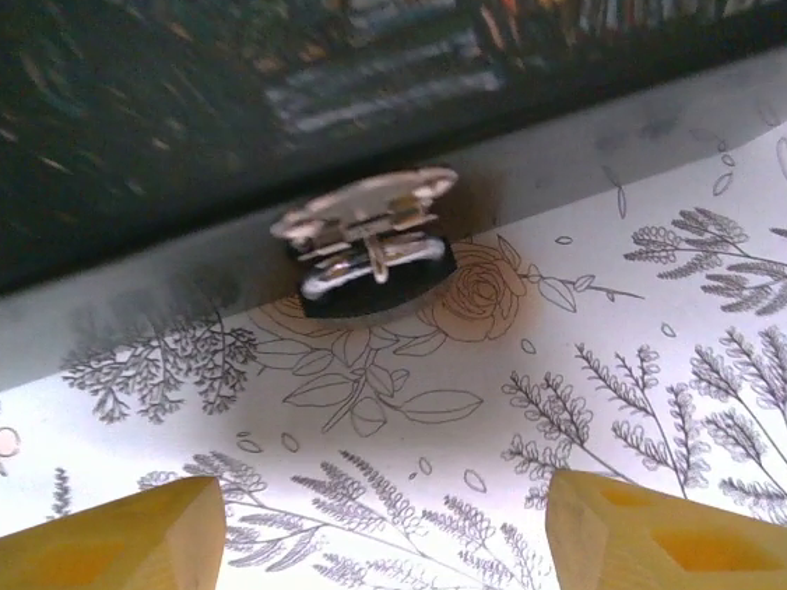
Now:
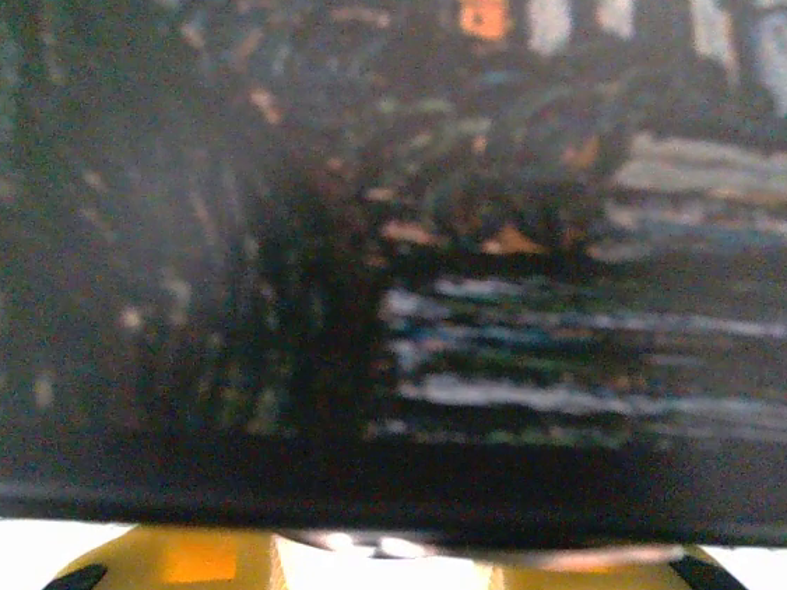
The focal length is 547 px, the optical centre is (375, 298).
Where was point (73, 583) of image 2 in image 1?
on the gripper
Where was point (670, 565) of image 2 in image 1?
on the gripper
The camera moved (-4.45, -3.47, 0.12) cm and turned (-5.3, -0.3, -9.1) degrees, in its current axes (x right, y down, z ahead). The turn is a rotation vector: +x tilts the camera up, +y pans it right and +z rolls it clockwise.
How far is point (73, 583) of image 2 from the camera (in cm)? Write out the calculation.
Match in image 1: it moves with the camera, so can't triangulate
Depth ~ 5.8 cm
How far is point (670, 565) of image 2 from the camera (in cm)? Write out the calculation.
Match in image 1: it moves with the camera, so can't triangulate
Depth ~ 6.1 cm
